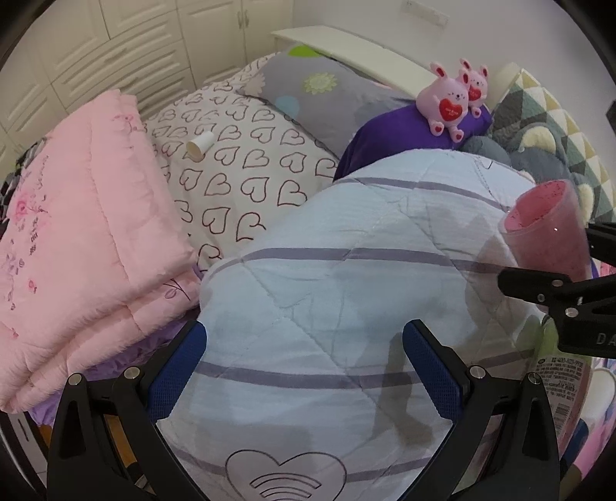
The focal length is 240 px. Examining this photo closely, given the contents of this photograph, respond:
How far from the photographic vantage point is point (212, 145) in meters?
0.70

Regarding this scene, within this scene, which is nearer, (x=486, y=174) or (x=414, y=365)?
(x=414, y=365)

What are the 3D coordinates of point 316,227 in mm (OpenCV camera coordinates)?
(8, -15, 136)

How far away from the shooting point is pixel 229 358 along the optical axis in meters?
0.10

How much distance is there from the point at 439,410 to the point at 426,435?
54 millimetres

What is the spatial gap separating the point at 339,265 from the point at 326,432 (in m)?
0.09

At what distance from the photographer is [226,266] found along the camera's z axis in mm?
137

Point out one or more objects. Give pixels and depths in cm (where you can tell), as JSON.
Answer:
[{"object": "small white tube", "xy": [200, 146], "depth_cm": 66.1}, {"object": "purple cushion", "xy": [400, 135], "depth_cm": 38.4}, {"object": "cup", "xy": [547, 231]}]

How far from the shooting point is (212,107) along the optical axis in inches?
31.14

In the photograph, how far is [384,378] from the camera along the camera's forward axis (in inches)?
4.10

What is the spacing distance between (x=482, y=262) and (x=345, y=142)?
622 millimetres

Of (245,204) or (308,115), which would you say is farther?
(308,115)

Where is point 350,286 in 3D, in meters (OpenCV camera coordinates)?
(0.025, 0.017, 0.122)

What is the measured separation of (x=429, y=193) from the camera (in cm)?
15.0

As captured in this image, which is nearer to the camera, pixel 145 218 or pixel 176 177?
pixel 145 218

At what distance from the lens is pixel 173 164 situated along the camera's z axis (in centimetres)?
67.0

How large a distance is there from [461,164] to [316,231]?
15.4cm

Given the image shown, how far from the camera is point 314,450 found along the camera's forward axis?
3.47 inches
